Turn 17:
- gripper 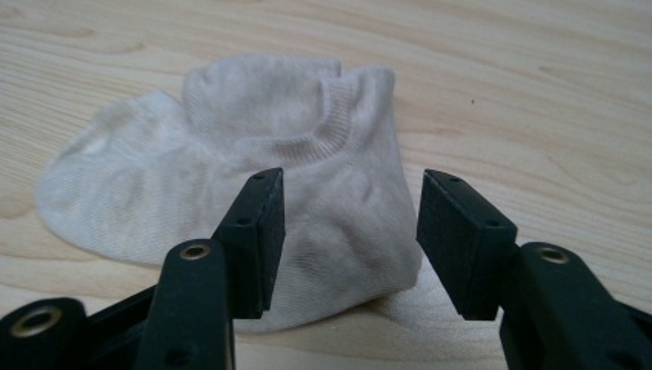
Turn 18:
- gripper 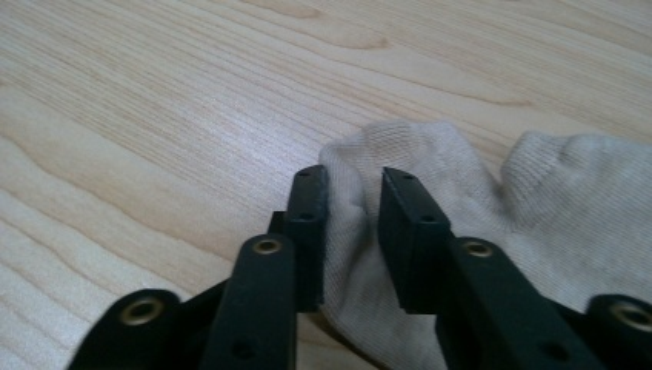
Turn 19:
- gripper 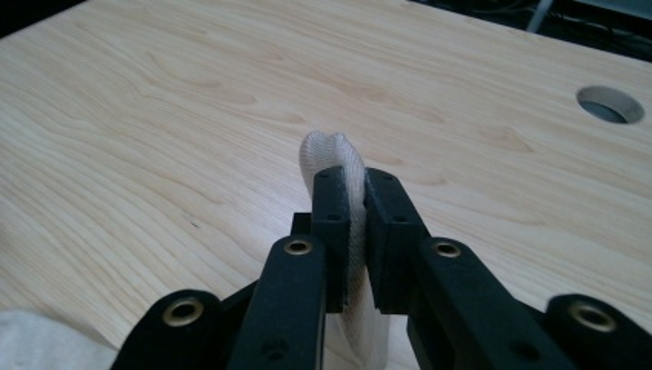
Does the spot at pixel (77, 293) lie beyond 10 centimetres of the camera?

yes

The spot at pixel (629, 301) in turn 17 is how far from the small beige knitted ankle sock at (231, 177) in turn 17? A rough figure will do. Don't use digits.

sixteen centimetres

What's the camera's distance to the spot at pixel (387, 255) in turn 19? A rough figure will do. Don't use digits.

eight centimetres

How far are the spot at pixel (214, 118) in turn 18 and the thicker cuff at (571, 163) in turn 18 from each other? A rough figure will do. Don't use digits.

twelve centimetres

